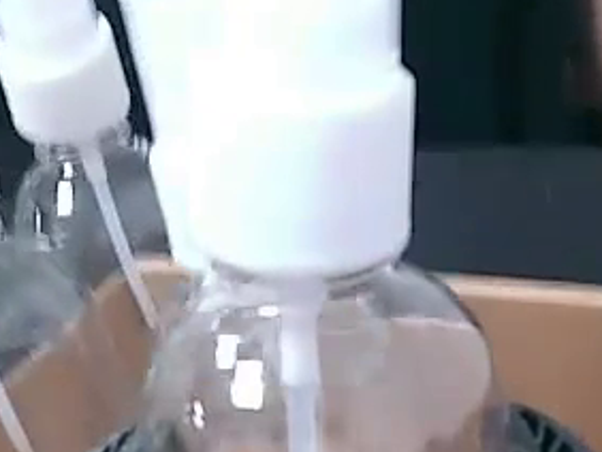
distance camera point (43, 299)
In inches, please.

Around 7.1in

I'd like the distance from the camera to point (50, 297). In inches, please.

Around 7.1in

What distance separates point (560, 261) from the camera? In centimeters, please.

Around 30.4cm

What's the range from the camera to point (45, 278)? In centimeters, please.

Around 18.0cm

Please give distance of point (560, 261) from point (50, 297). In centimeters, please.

Around 17.8cm

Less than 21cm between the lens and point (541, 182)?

No

